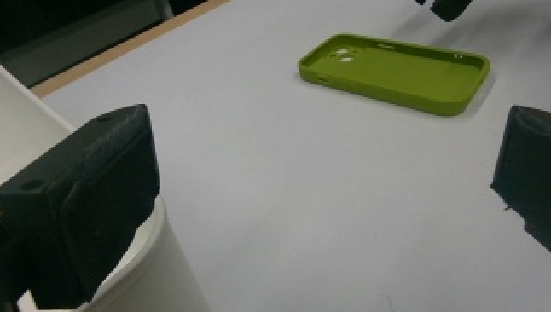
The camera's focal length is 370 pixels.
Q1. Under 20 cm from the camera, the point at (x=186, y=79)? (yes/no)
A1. No

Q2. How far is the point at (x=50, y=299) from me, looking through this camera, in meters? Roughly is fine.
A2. 0.07

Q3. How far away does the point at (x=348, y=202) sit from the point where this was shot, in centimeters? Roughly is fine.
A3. 22

